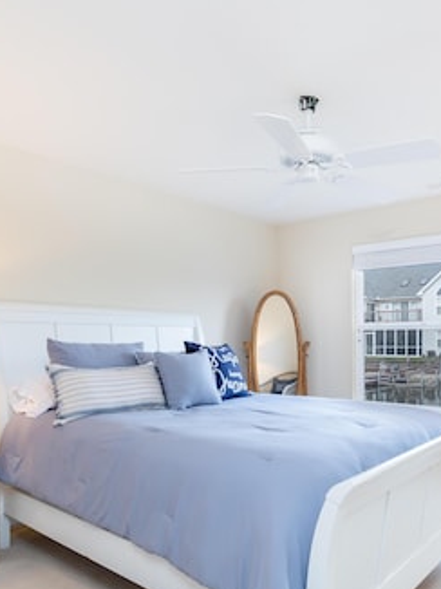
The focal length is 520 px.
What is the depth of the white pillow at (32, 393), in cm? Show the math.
Endpoints: (9, 396), (55, 396)
Real size ≈ 28.3 cm
Size in pixels = 55 − 9 = 46 px
Distance from the camera = focal length × real size / size in pixels = 520 × 28.3 / 46 = 319.9 cm
